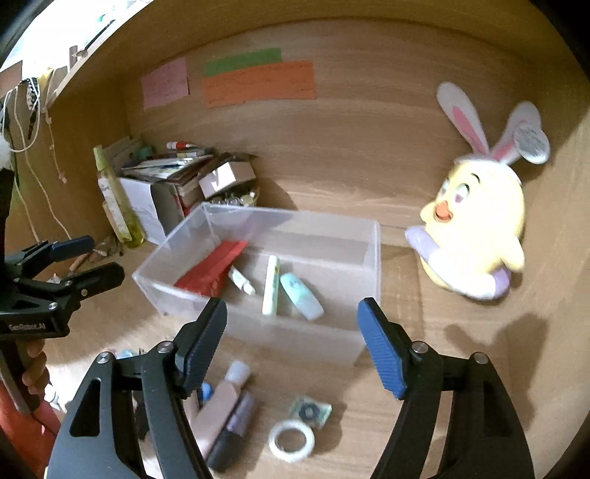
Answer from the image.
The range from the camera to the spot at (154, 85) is three hundred twenty-six millimetres.
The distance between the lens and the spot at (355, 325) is two hundred thirty-nine millimetres.
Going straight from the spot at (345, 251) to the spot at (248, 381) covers two hundred four millimetres.
